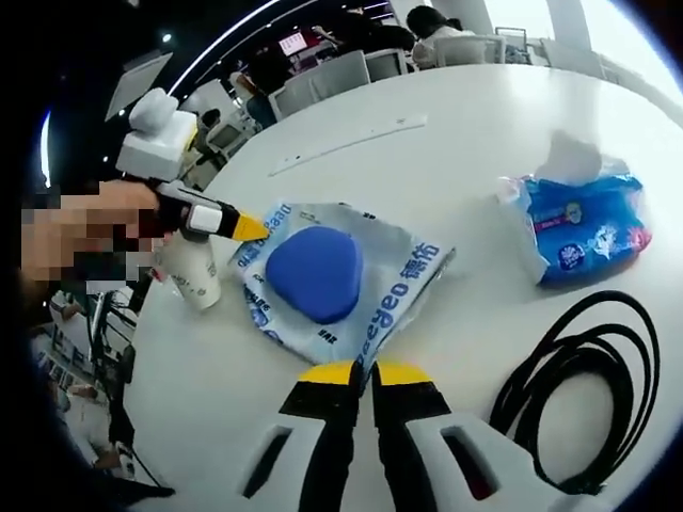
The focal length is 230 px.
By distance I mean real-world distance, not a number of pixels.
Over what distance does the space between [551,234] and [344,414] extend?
0.506 feet

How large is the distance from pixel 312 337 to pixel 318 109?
2.609 ft

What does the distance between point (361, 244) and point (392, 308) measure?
6.3cm

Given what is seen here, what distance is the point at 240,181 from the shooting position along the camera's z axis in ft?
1.586

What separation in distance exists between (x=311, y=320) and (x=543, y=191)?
0.620 feet

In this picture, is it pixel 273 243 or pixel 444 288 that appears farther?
pixel 273 243

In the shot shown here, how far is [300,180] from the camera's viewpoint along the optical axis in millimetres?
327

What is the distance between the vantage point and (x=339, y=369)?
97mm

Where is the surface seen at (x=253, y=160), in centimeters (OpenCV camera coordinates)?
(-31.0, -29.4, 56.0)

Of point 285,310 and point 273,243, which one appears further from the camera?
point 273,243

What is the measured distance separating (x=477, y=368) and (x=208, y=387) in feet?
0.810

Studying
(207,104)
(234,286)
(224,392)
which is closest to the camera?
(224,392)

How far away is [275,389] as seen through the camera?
149 millimetres

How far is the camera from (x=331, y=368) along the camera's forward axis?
0.097m

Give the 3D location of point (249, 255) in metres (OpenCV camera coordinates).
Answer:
(-0.120, -0.006, 0.224)

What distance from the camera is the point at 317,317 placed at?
0.159 metres

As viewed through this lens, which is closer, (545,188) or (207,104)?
(545,188)

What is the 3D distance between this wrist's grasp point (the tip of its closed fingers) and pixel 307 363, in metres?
0.060

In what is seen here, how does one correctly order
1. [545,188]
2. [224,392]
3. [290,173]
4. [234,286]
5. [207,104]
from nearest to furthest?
[545,188] → [224,392] → [234,286] → [290,173] → [207,104]

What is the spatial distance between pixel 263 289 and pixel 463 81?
662mm

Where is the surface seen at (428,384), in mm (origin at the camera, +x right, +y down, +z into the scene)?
(28, 51, 80)

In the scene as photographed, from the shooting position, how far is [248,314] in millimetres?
206

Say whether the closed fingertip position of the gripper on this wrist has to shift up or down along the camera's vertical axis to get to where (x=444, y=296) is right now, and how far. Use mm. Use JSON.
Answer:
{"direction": "up", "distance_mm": 32}

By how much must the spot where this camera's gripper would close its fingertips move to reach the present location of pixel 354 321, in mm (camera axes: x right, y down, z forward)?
(-14, -14, 22)

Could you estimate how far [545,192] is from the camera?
0.340 ft

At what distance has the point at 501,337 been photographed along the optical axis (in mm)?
113

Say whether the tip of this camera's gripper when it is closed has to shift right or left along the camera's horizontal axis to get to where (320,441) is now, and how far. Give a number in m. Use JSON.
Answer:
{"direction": "left", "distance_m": 0.023}
